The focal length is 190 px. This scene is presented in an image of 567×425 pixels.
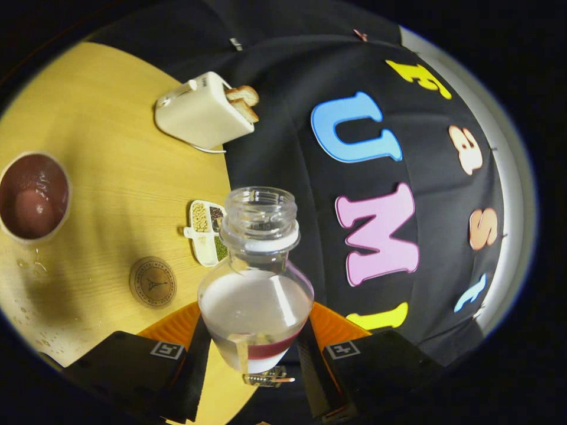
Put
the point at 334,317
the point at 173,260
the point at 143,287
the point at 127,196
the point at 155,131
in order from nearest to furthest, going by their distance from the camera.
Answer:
the point at 334,317 → the point at 143,287 → the point at 127,196 → the point at 173,260 → the point at 155,131

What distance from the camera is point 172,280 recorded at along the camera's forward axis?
26.4cm

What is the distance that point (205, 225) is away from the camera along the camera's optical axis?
37.9 cm

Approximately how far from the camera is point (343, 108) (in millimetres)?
617

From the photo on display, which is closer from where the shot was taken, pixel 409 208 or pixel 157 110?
pixel 157 110

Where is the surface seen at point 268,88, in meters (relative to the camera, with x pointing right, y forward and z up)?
(-0.040, 0.658, 0.601)

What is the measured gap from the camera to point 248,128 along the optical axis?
44.4 centimetres

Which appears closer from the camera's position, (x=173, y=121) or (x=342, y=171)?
(x=173, y=121)

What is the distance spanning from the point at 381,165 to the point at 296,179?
0.316 metres

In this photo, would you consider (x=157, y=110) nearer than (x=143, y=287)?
No

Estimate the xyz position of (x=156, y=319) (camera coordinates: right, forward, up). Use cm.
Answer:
(-18.4, 20.0, -18.5)

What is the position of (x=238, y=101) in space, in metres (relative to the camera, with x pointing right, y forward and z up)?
(-0.089, 0.353, 0.285)

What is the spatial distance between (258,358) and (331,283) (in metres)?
0.627

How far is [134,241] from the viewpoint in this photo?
0.223 metres

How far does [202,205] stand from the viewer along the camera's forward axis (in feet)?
1.293

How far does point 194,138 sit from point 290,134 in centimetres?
36.7

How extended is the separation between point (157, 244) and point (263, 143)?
55.6cm

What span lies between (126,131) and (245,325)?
0.395 metres

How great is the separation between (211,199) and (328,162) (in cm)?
41.3

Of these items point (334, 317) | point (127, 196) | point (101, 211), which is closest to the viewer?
point (334, 317)

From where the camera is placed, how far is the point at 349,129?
2.036 feet

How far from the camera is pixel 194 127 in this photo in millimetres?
360

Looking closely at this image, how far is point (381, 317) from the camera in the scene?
2.047ft
